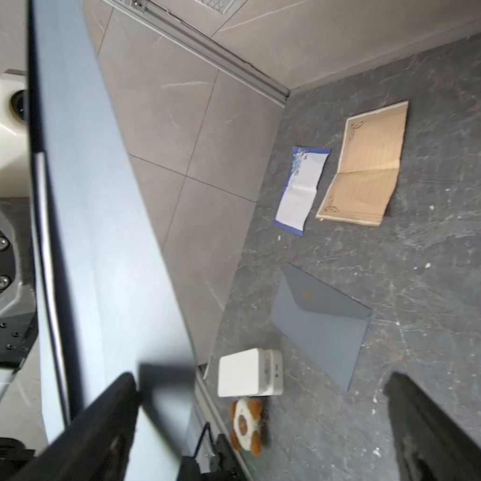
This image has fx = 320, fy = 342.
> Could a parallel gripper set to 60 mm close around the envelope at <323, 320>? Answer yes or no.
no
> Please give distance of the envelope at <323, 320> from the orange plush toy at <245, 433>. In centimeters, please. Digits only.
23.6
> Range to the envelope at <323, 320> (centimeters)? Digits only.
50.2
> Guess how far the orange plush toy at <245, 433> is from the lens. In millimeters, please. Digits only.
541
